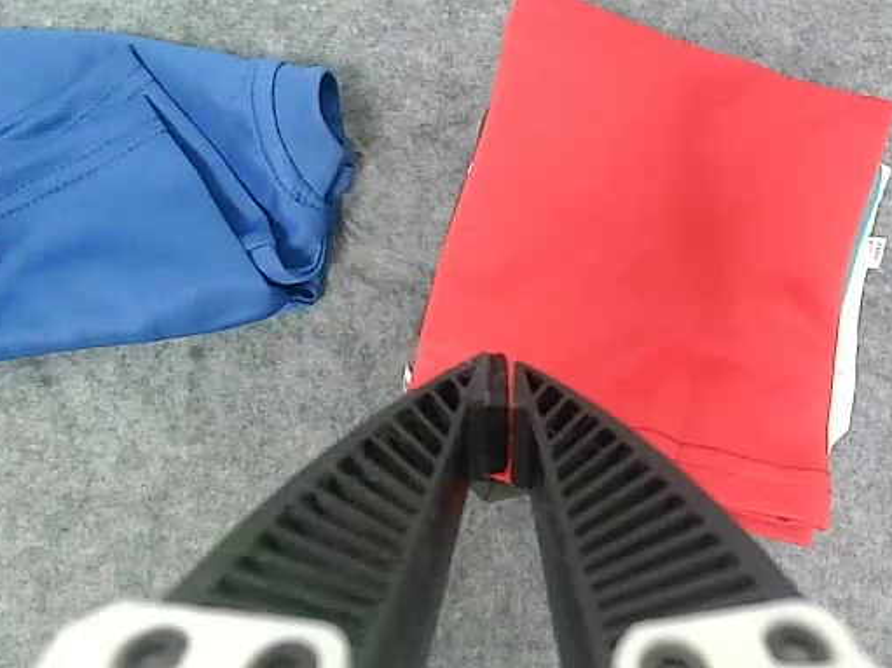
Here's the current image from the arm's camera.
Input: Along the viewing direction, how far away is the collar?
Output: about 29.2 centimetres
Input: Between the small white tag and the red shirt, what's closest to the camera?
Output: the red shirt
Input: the collar, width
Output: about 3.0 centimetres
Input: In the real world, how long is the collar?
Output: about 5.4 centimetres
